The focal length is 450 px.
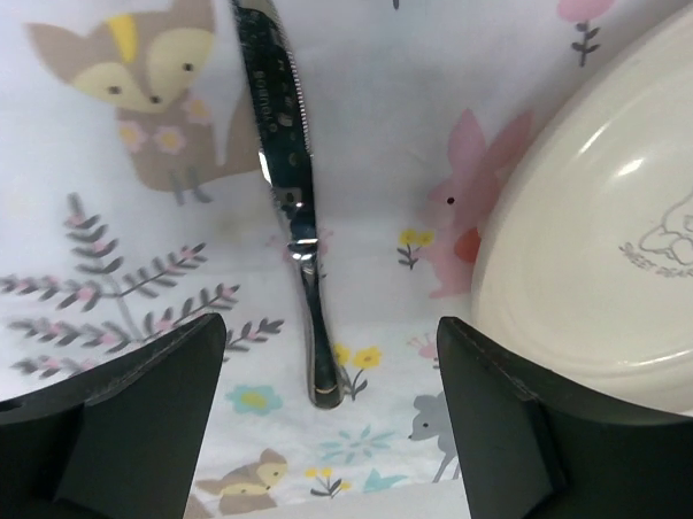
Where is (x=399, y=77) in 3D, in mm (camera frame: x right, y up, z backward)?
(16, 55, -137)

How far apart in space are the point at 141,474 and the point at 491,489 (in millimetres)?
73

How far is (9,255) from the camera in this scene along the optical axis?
0.155 metres

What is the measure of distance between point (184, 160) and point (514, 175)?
0.112 meters

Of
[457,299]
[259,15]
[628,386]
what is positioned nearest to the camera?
[259,15]

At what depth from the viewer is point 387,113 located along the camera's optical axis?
14.2 cm

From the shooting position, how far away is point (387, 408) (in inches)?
9.06

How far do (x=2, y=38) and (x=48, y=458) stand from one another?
11.4 centimetres

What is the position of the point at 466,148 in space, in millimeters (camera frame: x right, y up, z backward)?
(40, 37, -152)

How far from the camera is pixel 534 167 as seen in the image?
0.510 ft

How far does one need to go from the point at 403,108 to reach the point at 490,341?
76 millimetres

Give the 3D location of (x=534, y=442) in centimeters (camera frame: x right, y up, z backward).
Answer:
(3.1, -3.0, -7.3)

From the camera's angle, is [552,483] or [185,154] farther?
[185,154]

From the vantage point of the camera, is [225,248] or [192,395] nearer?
[192,395]

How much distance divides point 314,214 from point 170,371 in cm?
7.5

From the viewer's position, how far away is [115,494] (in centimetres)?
8.0

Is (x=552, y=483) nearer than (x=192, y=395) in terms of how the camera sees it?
Yes

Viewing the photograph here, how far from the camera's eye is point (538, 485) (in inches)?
2.81

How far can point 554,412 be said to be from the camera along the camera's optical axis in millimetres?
68

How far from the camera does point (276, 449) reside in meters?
0.240

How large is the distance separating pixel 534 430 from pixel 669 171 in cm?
13.9

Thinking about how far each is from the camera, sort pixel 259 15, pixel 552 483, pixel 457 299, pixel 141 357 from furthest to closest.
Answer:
pixel 457 299
pixel 259 15
pixel 141 357
pixel 552 483

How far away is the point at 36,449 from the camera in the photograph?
0.060 metres
